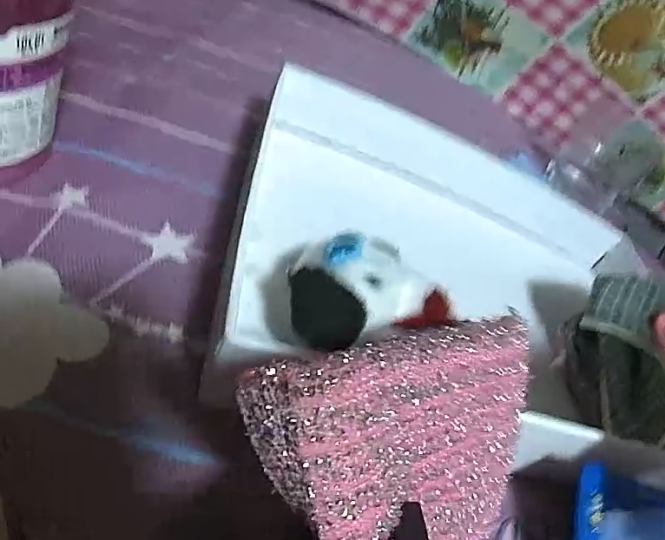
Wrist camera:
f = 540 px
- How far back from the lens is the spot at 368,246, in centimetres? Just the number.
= 19.5
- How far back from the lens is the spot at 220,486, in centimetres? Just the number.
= 14.8
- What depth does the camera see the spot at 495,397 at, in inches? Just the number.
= 5.3
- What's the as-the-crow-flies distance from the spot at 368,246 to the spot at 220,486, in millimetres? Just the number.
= 99
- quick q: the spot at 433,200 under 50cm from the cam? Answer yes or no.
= Yes
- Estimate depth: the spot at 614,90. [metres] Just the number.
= 0.497
